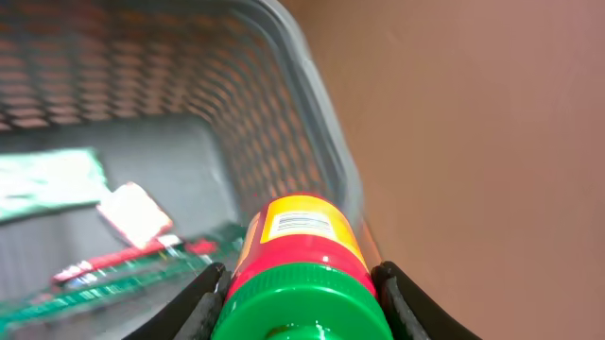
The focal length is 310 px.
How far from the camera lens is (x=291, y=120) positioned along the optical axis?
0.370m

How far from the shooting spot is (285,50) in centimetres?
35.0

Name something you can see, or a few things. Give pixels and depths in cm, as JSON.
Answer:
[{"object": "bottle", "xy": [298, 249], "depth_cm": 7.5}, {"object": "barcode label", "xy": [301, 224], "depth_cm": 9.2}, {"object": "basket", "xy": [285, 105], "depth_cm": 37.2}]

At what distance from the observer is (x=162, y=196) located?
17.84 inches

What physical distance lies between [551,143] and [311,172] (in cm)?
32.0

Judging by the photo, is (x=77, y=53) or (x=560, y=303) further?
(x=560, y=303)

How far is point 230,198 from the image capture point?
500mm

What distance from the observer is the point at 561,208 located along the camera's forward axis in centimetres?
41.0

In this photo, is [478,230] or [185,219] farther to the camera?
[478,230]

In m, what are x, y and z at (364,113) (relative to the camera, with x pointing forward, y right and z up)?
(0.635, 0.125, 0.118)

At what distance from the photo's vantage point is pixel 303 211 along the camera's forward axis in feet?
0.337

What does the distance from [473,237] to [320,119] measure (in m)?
0.369

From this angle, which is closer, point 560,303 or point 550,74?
point 550,74

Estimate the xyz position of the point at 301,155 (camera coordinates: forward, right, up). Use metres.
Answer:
(0.369, -0.003, 0.018)

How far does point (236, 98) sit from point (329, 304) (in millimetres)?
415

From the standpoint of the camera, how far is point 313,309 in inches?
2.37

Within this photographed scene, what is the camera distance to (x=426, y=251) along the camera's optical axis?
0.604 metres

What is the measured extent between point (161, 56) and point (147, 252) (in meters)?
0.249
